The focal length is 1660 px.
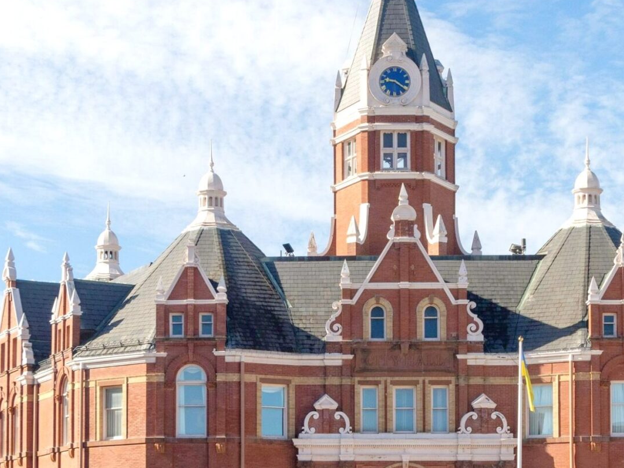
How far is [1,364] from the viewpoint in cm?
7406

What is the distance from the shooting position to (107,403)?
6402cm

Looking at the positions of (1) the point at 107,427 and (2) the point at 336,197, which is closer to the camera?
(1) the point at 107,427

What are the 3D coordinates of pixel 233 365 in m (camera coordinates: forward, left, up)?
(62.69, 2.93, -4.96)

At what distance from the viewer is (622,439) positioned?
61.2 m

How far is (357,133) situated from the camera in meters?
74.4

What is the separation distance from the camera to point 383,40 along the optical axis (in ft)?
246

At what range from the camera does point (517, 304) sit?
6573 cm

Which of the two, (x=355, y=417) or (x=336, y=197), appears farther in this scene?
(x=336, y=197)

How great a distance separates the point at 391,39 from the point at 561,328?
56.8ft

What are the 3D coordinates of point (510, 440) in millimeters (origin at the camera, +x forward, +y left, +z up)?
(62094, -7445, -7757)

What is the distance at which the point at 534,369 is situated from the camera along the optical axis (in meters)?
63.3

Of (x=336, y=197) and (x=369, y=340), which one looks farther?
(x=336, y=197)

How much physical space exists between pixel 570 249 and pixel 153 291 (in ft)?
54.8

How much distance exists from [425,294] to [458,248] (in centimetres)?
1144

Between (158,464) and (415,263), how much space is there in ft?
40.2

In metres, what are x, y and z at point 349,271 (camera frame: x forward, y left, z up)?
(65.56, -1.46, -1.48)

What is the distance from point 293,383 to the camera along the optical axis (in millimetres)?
63525

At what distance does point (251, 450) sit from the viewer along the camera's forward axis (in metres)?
62.4

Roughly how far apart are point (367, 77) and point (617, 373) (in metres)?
19.7

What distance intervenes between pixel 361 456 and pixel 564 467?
7.62m
